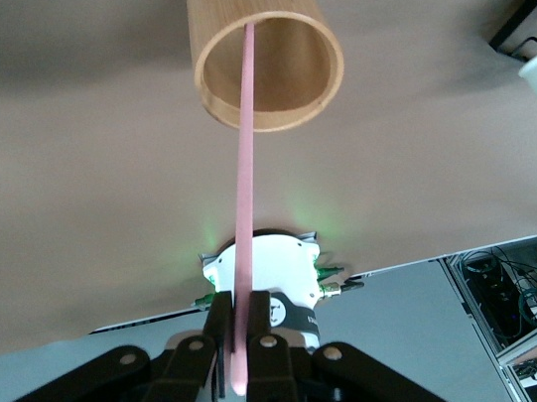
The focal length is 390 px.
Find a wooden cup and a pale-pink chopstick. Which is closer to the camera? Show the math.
Wooden cup: pixel (265, 49), depth ≈ 27.1 cm
Pale-pink chopstick: pixel (243, 169), depth ≈ 18.4 cm
Comparison: 18.4 < 27.1
Closer: pale-pink chopstick
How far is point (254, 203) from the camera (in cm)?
51.2
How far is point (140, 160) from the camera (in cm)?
41.3
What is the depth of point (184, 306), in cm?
73.1
